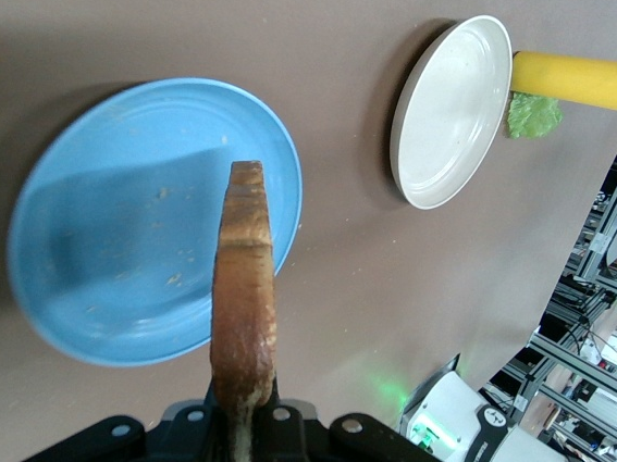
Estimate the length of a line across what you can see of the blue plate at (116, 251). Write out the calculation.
Real size ≈ 19.2 cm
Opposite edges: (37, 333), (267, 106)
Size in pixels = sqrt((267 - 37)^2 + (333 - 106)^2) = 323 px
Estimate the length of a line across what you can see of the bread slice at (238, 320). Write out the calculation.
Real size ≈ 1.7 cm
Opposite edges: (211, 320), (275, 320)
Size in pixels = 275 - 211 = 64 px
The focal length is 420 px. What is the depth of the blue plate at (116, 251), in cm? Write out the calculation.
Depth = focal length * real size / size in pixels = 420 * 19.2 / 323 = 25.0 cm
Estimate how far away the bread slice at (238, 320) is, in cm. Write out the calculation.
Depth = focal length * real size / size in pixels = 420 * 1.7 / 64 = 11.2 cm
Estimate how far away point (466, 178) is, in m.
0.500
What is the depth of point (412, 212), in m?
0.504
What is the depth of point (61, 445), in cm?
10.3
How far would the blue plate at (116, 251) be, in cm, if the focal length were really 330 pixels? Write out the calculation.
Depth = focal length * real size / size in pixels = 330 * 19.2 / 323 = 19.6 cm
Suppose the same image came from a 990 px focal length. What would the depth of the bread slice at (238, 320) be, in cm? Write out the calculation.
Depth = focal length * real size / size in pixels = 990 * 1.7 / 64 = 26.3 cm
